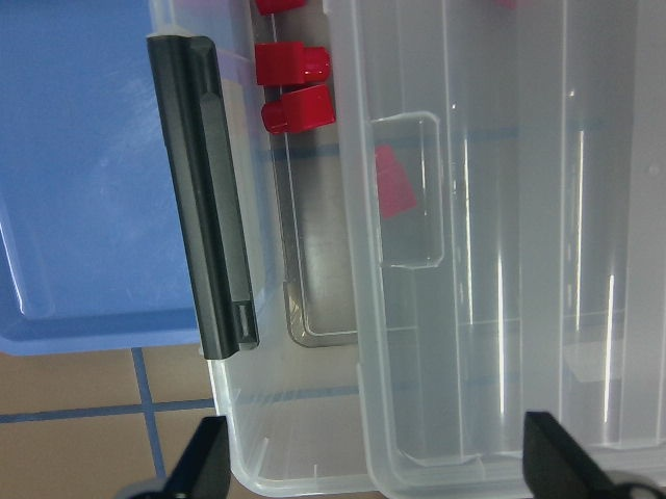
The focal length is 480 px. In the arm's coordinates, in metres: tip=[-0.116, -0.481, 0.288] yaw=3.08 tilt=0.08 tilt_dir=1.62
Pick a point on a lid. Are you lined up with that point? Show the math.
Lid: pixel (510, 288)
Going straight down, the gripper lands at: (348, 251)
Offset right in the image: about 0.154 m
Offset up in the image: about -0.040 m
Image right, in the arm's axes = (cos(yaw), sin(yaw)) = (cos(3.08), sin(3.08)) = (-0.998, 0.062)
Image up, in the arm's axes = (-sin(yaw), cos(yaw)) = (-0.062, -0.998)
Move = offset right * image right + offset up * image up = 0.154 * (-0.998, 0.062) + (-0.040) * (-0.062, -0.998) = (-0.151, 0.049) m
Goal = tip + move = (-0.116, -0.481) + (-0.151, 0.049) = (-0.267, -0.432) m
Length of the move = sqrt((-0.151)^2 + 0.049^2) = 0.159 m
Lined up (within 0.02 m)? 0.159 >= 0.02, so no
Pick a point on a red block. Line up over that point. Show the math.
Red block: pixel (304, 109)
Going straight down, the gripper lands at: (348, 251)
Offset right in the image: about -0.035 m
Offset up in the image: about 0.124 m
Image right, in the arm's axes = (cos(yaw), sin(yaw)) = (cos(3.08), sin(3.08)) = (-0.998, 0.062)
Image up, in the arm's axes = (-sin(yaw), cos(yaw)) = (-0.062, -0.998)
Move = offset right * image right + offset up * image up = -0.035 * (-0.998, 0.062) + 0.124 * (-0.062, -0.998) = (0.027, -0.126) m
Goal = tip + move = (-0.116, -0.481) + (0.027, -0.126) = (-0.089, -0.607) m
Length of the move = sqrt(0.027^2 + (-0.126)^2) = 0.129 m
Lined up before the move (within 0.02 m)? 0.129 >= 0.02, so no
